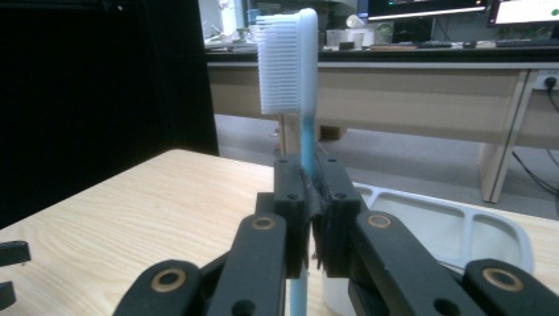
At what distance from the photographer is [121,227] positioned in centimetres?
43.9

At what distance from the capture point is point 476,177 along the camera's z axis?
67.91 inches

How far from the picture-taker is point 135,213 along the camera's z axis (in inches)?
18.41

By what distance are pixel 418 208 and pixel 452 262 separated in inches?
2.87

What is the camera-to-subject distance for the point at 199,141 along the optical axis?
164.0 cm

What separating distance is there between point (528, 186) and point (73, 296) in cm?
204.5

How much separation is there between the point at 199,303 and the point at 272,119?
188.3 cm

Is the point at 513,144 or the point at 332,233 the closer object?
the point at 332,233

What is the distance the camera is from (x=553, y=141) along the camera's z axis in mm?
1226

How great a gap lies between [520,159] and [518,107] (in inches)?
30.06

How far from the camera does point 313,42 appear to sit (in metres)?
0.085

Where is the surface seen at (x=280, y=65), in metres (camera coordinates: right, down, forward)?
(0.000, -0.029, 0.090)

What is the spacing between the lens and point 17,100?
0.992 meters

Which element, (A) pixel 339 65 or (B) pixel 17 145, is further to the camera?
(A) pixel 339 65

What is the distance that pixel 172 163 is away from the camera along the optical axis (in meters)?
0.631

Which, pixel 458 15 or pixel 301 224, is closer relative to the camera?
pixel 301 224

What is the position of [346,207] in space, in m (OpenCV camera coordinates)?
(0.018, 0.013, 0.076)

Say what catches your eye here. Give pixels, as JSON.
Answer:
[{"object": "toothbrush", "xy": [303, 140]}]
